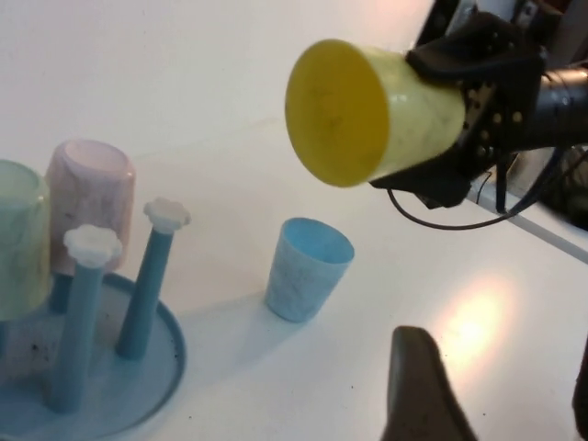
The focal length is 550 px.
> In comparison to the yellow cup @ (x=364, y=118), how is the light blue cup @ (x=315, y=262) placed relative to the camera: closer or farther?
farther
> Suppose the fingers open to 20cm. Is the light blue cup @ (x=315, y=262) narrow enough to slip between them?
yep
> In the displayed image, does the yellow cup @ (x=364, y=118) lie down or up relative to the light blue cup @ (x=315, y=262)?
up
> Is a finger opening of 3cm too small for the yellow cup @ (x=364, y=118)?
yep
